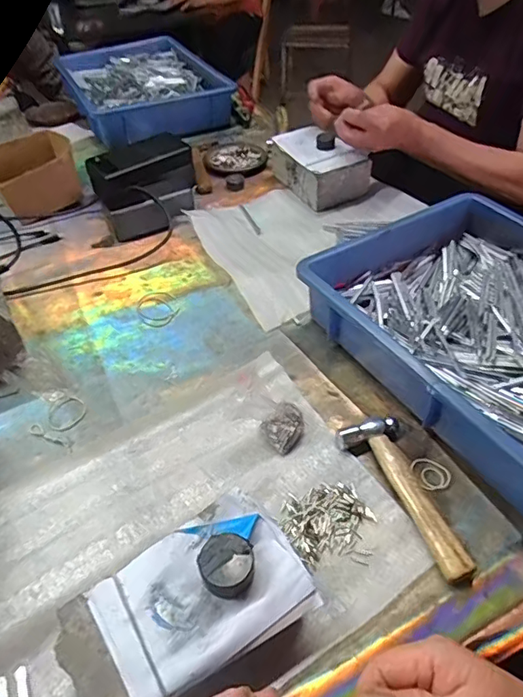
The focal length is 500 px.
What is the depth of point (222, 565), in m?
0.346
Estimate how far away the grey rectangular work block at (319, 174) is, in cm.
82.2
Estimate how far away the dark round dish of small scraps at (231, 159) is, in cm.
91.9
